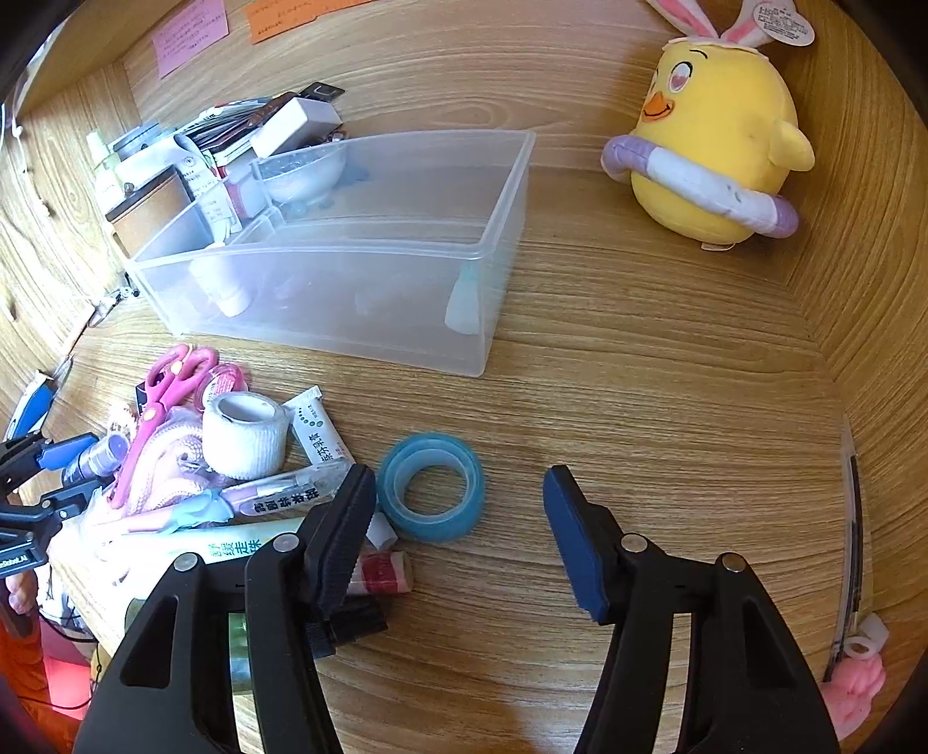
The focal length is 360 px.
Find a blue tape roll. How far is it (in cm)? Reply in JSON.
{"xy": [433, 449], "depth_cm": 13.2}
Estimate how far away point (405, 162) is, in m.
0.229
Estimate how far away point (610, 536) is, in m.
0.077
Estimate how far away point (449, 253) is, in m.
0.109
